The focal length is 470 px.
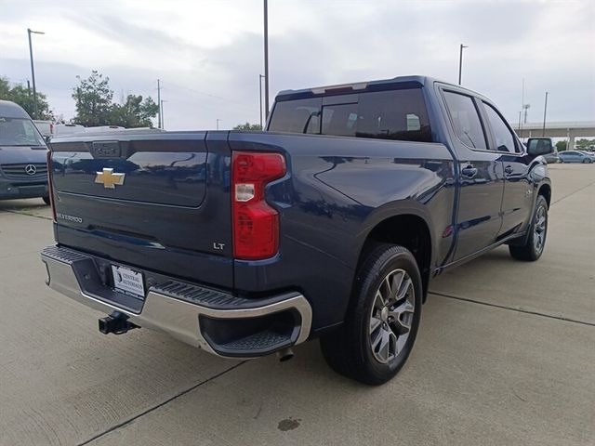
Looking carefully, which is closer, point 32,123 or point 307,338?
point 307,338

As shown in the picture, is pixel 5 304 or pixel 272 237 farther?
pixel 5 304

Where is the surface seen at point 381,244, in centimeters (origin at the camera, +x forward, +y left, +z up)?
(283, -51, -13)

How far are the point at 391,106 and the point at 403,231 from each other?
1.04 meters

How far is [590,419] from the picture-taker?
2.49 m

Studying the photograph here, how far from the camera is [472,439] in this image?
92.2 inches

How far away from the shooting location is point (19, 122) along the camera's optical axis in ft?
37.1

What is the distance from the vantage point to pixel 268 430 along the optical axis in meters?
2.43

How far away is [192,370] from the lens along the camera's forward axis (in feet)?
10.1

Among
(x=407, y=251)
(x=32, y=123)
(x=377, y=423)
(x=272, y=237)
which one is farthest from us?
(x=32, y=123)

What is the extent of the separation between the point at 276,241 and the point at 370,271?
75 centimetres

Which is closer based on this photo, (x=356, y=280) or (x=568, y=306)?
(x=356, y=280)

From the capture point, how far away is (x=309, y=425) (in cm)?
247

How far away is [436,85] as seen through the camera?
363cm

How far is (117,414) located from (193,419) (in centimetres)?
43

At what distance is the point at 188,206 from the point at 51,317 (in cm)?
252

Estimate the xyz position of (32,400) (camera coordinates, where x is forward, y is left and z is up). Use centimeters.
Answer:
(271, 154, -104)

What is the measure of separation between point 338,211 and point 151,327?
1.12 meters

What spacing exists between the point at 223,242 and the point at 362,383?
133 cm

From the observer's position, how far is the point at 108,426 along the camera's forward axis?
8.09 ft

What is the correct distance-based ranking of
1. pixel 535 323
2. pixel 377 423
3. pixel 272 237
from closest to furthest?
pixel 272 237, pixel 377 423, pixel 535 323

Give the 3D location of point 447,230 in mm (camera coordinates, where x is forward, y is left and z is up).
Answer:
(3500, -1127, -59)

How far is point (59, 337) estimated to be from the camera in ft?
11.7
